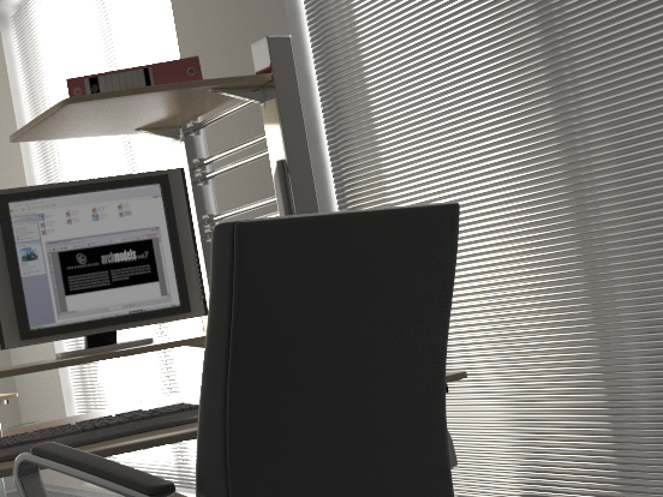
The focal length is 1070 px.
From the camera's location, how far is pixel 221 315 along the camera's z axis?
51.5 inches

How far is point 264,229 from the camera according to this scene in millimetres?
1315

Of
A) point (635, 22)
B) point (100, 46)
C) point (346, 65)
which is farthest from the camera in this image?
point (100, 46)

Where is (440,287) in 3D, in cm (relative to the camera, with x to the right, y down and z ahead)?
(16, 6, 164)

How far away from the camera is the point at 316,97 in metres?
3.99

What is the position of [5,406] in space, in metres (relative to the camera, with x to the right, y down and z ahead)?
(-2.12, 1.02, 6.72)

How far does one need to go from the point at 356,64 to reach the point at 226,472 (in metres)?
2.63

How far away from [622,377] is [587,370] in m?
0.12

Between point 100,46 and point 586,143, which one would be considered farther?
point 100,46

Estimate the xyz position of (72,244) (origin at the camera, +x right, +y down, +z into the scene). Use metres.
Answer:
(-0.62, -0.01, 2.51)

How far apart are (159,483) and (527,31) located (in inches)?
84.8

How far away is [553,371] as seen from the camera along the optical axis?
3.21 metres

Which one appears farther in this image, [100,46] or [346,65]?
[100,46]

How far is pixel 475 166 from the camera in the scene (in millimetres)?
3386

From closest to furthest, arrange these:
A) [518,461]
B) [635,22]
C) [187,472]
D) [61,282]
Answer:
[61,282] < [635,22] < [518,461] < [187,472]

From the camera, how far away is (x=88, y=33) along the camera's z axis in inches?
216

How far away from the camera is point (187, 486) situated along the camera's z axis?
16.9 feet

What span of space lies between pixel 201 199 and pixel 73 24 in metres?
3.00

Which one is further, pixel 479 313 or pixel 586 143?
pixel 479 313

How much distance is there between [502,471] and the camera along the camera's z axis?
342 cm

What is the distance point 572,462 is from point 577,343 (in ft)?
1.19

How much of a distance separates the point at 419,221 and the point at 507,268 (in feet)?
5.88

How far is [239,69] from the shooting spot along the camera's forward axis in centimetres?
424
